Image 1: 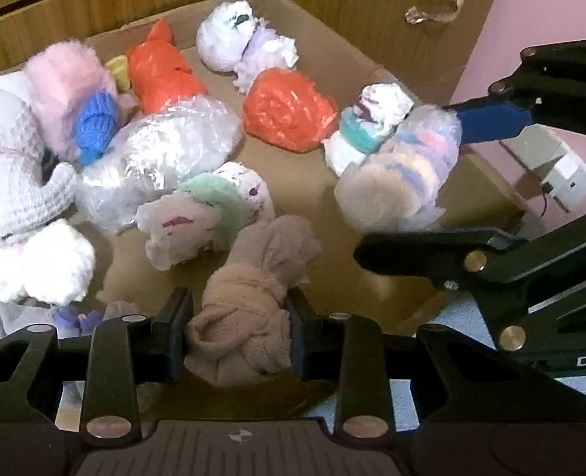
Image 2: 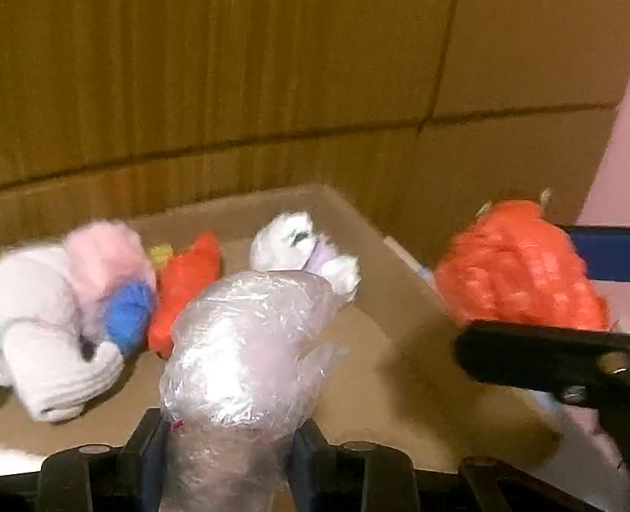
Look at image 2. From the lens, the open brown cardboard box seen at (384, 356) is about 31.0 centimeters away.
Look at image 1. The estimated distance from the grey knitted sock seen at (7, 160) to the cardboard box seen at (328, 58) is 19.3 centimeters.
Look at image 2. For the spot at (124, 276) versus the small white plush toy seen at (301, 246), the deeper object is the small white plush toy seen at (301, 246).
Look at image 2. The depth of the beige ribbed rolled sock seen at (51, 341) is 23.2 centimeters.
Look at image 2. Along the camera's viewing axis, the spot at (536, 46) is 42.4 centimeters out.
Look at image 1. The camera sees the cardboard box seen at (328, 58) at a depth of 24.8 centimeters.
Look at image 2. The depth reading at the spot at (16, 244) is 28.0 centimeters.
